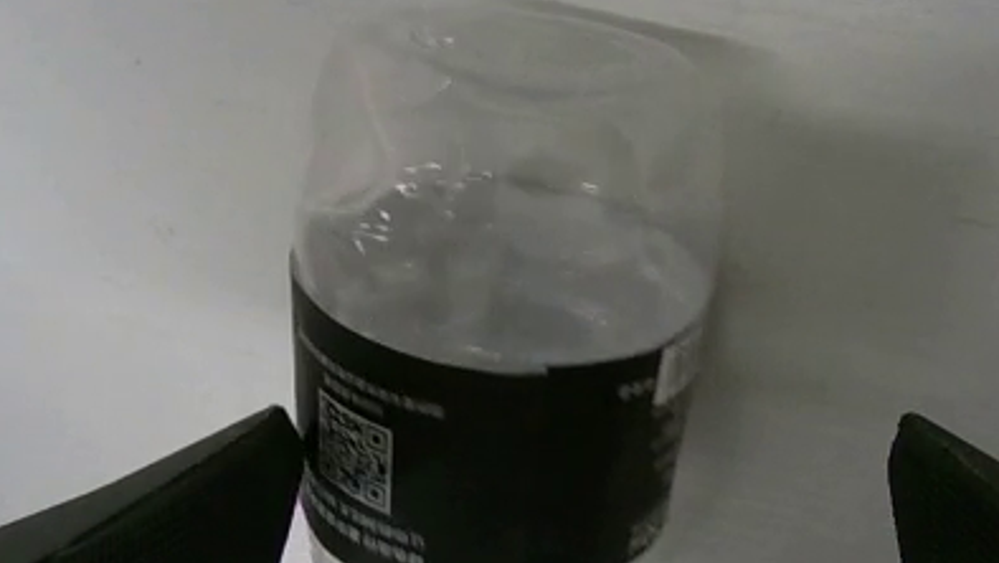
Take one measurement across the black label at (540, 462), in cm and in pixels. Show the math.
Real size ≈ 5.6 cm
Edges: (303, 435), (671, 477)
Apparent size = sqrt((671 - 303)^2 + (477 - 435)^2) = 370 px
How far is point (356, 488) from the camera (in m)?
0.143
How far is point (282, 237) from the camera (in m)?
0.203
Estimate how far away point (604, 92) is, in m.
0.166
